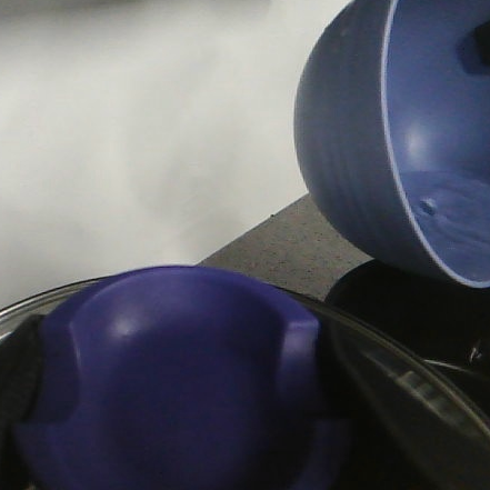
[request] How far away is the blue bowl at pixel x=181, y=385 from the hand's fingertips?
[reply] approx. 19 millimetres
